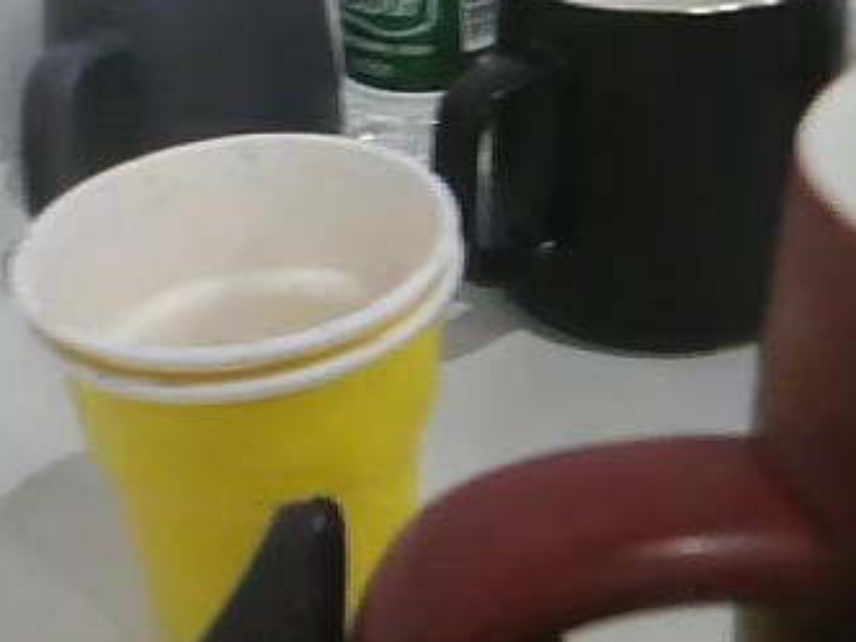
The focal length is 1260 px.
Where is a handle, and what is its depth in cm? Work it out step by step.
Position in the image: (504, 112)
Edges: (481, 281), (508, 59)
Apparent size = √((508 - 481)² + (281 - 59)²) = 224 px
Actual size ≈ 5.1 cm
Distance = focal length × actual size / apparent size = 1260 × 5.1 / 224 = 28.7 cm
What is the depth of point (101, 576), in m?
0.255
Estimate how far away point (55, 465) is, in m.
0.290
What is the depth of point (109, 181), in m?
0.222
